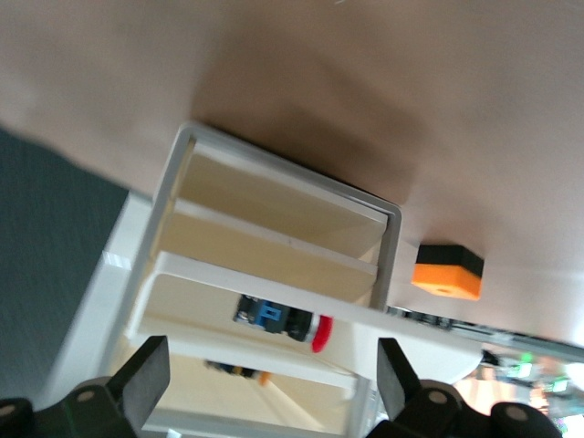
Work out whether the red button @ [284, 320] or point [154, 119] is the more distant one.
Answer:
point [154, 119]
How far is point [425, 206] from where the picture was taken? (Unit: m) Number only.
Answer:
0.425
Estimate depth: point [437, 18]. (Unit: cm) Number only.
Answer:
18.7
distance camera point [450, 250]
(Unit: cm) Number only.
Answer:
53.2
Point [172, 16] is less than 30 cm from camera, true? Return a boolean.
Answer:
True
